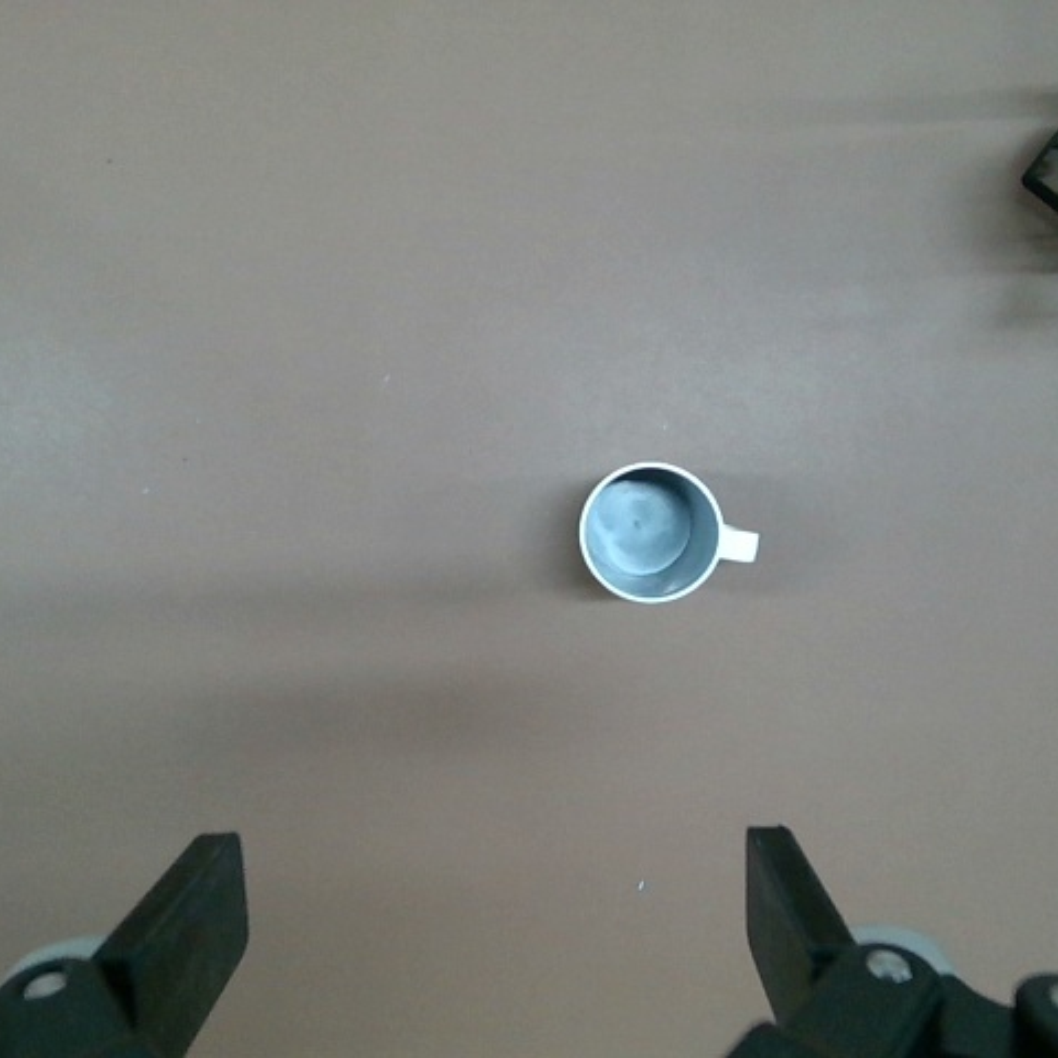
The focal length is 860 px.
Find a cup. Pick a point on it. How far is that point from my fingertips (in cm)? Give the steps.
Where the fingertips would meet: pixel (498, 843), depth ~ 16.4 cm
Cup: pixel (653, 534), depth ~ 58.4 cm
Ahead = object depth - fingertip depth = 58.4 - 16.4 = 42.0 cm
Right of the fingertips ~ 7.9 cm
Down from the fingertips ~ -5.8 cm
Distance = sqrt(ahead**2 + right**2 + down**2) = sqrt(42.0**2 + 7.9**2 + (-5.8)**2) = 43.1 cm
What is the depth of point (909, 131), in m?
0.562
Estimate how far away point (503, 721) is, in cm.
59.9
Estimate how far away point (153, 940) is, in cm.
11.6
